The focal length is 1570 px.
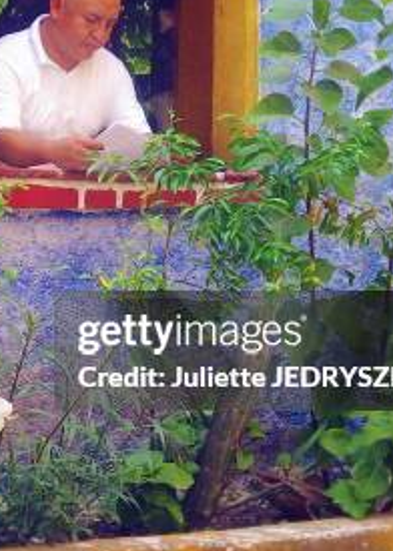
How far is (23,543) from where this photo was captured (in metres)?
3.94

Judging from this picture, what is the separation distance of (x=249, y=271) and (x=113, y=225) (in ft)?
1.48

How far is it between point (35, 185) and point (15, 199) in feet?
0.29

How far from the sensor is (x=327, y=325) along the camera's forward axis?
4.54 meters

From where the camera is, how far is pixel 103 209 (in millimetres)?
4909

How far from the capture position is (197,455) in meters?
4.42

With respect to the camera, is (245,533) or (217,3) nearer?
(245,533)

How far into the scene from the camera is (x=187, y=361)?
14.4ft

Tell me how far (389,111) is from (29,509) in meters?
1.48

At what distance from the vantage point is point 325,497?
453cm

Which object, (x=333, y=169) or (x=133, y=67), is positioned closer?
(x=333, y=169)

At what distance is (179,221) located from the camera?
4803 millimetres

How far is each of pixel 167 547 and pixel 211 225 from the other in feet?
3.03

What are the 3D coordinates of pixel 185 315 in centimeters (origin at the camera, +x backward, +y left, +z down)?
(-443, 3, 11)

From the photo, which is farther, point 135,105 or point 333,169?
point 135,105

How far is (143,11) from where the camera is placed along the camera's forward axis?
7.78 m

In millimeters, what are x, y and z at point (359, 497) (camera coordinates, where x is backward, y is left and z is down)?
(-4345, -442, 601)

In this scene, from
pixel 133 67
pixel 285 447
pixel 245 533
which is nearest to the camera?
pixel 245 533

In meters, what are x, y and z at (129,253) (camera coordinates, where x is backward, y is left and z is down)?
(-4.92, 0.21, -0.07)

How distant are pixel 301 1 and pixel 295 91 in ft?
1.53

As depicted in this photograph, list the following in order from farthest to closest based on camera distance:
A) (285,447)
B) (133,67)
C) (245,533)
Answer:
(133,67) → (285,447) → (245,533)

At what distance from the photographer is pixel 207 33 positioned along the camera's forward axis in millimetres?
7011

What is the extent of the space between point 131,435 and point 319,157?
94cm
